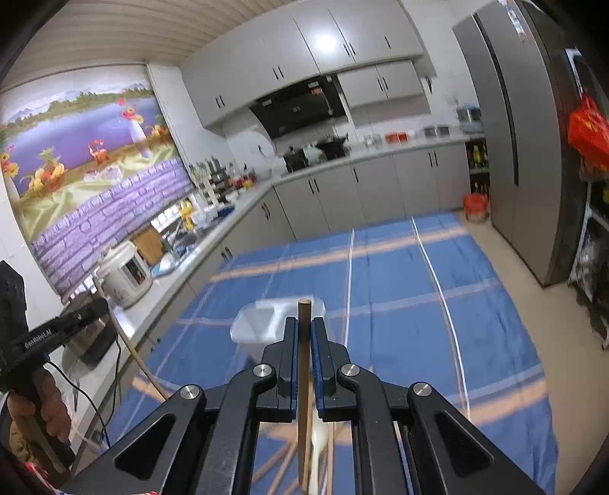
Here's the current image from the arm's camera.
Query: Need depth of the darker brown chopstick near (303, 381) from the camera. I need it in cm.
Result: 11.0cm, roughly.
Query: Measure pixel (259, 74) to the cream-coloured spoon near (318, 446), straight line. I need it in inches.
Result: I'd say 102.5in.
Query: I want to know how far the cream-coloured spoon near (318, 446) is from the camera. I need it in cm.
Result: Roughly 23.8cm from the viewpoint.
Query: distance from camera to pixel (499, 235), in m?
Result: Around 1.436m.
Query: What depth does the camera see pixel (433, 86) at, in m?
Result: 1.686m, roughly.
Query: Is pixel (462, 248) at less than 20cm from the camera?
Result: No.
